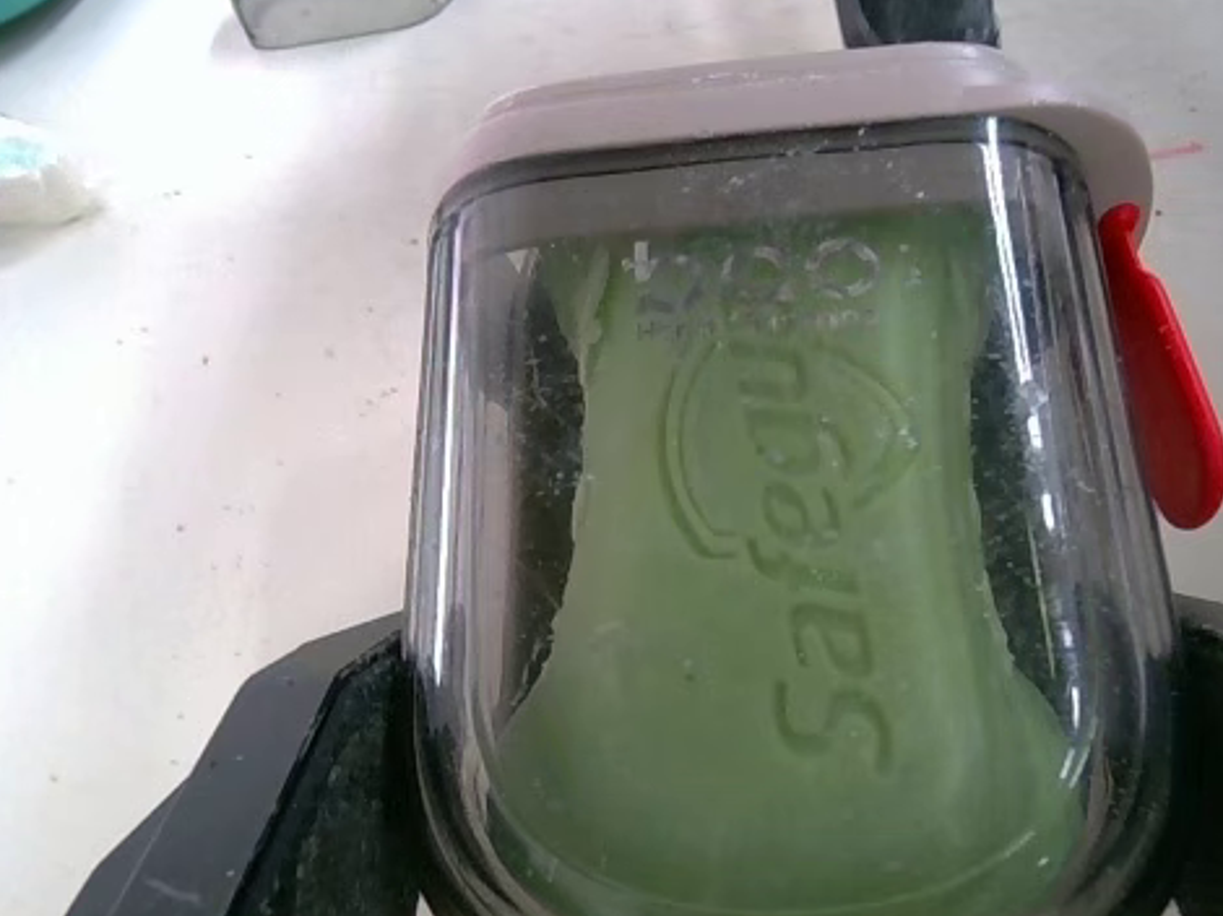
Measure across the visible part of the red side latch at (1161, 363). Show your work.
Actual span ≈ 3.1 cm
Edge pixels: (1122, 207), (1201, 523)
Span in pixels = √((1201 − 1122)² + (523 − 207)²) = 326 px
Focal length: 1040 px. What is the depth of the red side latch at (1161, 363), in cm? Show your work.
Distance = focal length × actual span ÷ span in pixels = 1040 × 3.1 ÷ 326 = 9.9 cm
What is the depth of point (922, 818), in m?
0.074
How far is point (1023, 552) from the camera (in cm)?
8.0
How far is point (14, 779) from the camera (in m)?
0.165
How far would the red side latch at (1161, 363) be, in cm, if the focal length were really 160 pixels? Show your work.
Distance = focal length × actual span ÷ span in pixels = 160 × 3.1 ÷ 326 = 1.5 cm
